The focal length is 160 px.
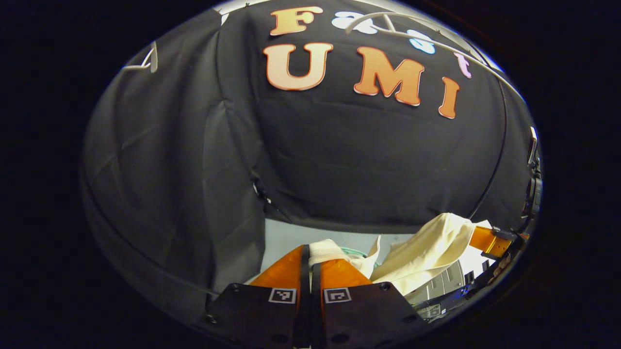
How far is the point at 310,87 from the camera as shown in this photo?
600 mm

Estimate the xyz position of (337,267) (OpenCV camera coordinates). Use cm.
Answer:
(2.0, 8.0, 9.9)

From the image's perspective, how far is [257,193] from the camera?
0.99 m

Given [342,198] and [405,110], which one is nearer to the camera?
[405,110]

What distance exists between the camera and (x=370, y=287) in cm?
6.5

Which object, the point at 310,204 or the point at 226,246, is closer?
the point at 226,246

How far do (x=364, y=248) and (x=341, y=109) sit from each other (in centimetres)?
105.3

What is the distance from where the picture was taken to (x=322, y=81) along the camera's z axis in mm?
580

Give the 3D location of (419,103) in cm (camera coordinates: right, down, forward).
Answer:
(55.1, -42.0, 56.2)

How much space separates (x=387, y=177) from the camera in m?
0.83

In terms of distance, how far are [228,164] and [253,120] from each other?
302 millimetres

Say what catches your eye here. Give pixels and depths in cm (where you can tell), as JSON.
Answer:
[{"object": "black cloth wall", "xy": [364, 165], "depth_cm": 80.5}, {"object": "white hanger", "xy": [145, 60]}]

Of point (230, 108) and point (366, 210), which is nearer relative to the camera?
point (230, 108)

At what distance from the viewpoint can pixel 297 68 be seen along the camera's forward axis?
0.55 m

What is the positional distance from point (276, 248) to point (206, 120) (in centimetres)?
99.3

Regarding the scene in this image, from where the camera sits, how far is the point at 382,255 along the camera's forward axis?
3.041ft

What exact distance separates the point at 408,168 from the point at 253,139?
92.7 centimetres

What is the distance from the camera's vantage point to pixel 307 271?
9.6 centimetres
